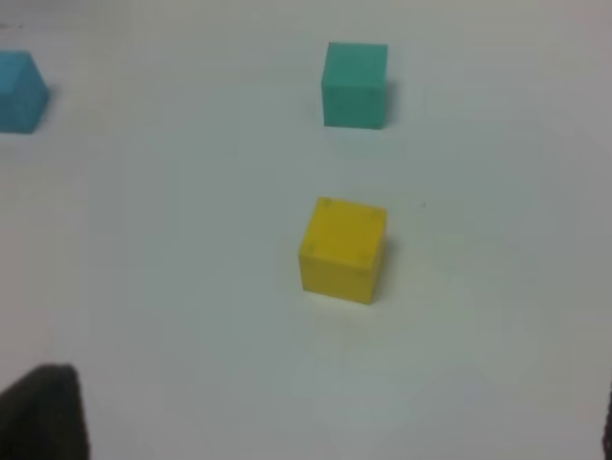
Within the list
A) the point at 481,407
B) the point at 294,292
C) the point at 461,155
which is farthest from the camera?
the point at 461,155

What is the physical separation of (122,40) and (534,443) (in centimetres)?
42.2

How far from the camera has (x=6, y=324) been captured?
411 mm

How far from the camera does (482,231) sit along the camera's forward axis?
431 mm

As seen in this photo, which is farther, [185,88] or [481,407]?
[185,88]

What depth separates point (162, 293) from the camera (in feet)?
1.373

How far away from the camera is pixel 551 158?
46.2cm

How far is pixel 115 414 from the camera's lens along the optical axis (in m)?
0.374

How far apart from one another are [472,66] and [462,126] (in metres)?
0.065

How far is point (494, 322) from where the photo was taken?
15.46 inches

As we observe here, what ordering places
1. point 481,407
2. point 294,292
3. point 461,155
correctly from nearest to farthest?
point 481,407 < point 294,292 < point 461,155

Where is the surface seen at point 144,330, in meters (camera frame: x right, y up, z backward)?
(-0.092, -0.057, -0.404)

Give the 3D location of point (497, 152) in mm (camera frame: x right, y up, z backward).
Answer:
(128, 51, -468)

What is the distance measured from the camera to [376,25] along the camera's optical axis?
55.8 centimetres

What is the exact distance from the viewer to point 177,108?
514 mm

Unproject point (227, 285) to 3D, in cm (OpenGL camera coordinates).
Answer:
(-4.7, -3.3, -41.9)

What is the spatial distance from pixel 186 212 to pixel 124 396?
126 mm

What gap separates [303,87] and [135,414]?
0.867 ft

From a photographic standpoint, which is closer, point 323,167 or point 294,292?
point 294,292

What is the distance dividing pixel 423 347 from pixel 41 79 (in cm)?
33.1

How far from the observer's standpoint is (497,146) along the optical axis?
47.1 cm

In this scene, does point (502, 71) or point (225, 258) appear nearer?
point (225, 258)

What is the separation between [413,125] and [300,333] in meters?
0.178
